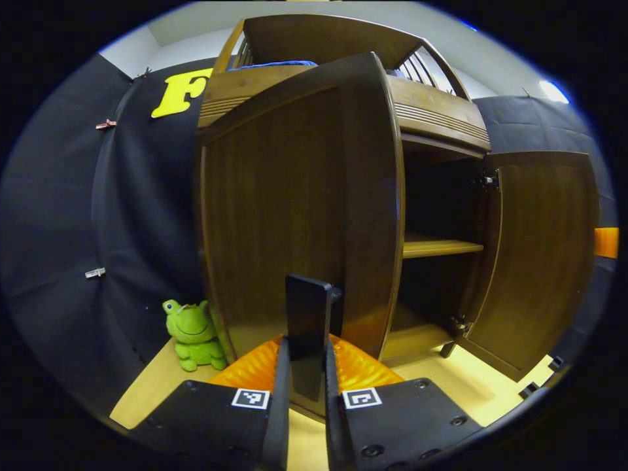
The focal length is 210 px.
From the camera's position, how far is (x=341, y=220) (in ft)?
0.46

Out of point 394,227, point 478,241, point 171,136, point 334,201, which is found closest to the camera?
point 394,227

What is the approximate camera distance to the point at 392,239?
114mm

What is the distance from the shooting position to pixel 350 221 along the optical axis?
0.13 meters

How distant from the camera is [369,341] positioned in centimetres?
12.8

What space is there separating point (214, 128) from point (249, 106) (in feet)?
0.28

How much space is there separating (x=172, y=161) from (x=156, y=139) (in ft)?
0.50

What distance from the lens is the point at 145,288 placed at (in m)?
0.65

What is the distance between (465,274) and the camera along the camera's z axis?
40.6 centimetres

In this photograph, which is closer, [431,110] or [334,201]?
[334,201]

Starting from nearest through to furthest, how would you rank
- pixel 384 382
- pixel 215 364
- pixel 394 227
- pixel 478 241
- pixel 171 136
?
pixel 384 382, pixel 394 227, pixel 478 241, pixel 215 364, pixel 171 136

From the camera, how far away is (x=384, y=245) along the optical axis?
4.63 inches

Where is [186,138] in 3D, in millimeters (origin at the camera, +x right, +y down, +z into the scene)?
(-472, -419, 599)

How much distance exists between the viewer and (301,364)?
0.11 m

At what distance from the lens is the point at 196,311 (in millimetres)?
433

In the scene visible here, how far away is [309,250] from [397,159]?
99 mm

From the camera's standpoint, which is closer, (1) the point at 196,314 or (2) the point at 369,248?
(2) the point at 369,248

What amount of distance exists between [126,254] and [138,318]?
0.35m

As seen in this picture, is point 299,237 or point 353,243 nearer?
point 353,243

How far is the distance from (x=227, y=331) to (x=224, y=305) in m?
0.07

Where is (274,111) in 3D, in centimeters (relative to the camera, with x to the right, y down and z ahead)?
(-3.6, -13.5, 16.5)

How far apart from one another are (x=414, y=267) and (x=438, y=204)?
0.27m

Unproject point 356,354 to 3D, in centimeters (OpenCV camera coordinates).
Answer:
(2.5, 7.8, 10.2)
